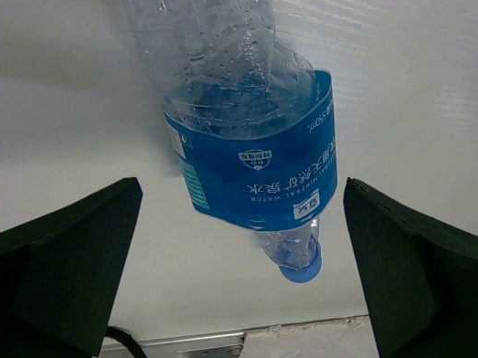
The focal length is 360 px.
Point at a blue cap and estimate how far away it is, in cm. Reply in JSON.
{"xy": [304, 275], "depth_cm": 24.9}
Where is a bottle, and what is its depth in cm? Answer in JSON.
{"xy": [228, 80], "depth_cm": 12.5}
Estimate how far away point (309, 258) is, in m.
0.238
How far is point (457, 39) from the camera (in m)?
0.201
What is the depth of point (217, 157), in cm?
15.0
